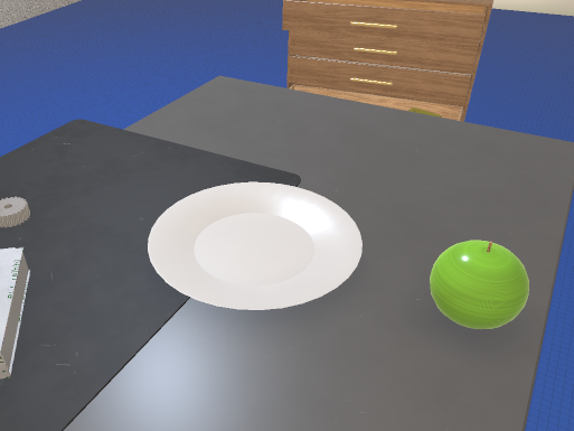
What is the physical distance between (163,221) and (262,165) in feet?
0.69

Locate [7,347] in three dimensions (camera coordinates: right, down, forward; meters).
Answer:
(-0.247, 0.117, 0.443)

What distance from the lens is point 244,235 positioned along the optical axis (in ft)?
2.01

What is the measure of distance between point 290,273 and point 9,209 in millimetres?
356

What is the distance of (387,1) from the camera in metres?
2.13

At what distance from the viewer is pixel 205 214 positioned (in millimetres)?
639

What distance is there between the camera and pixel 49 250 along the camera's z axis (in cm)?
58.4

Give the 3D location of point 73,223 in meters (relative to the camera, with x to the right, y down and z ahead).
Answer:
(-0.263, 0.009, 0.630)

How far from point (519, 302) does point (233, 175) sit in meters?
0.40

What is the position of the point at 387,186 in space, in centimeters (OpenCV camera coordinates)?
(13.3, -3.9, 72.9)

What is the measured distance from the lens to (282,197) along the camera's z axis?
66.9 cm

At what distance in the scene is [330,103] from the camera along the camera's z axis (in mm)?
966

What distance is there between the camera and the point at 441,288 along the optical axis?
49.2 centimetres

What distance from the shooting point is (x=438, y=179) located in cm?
74.7

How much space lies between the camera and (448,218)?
2.192ft
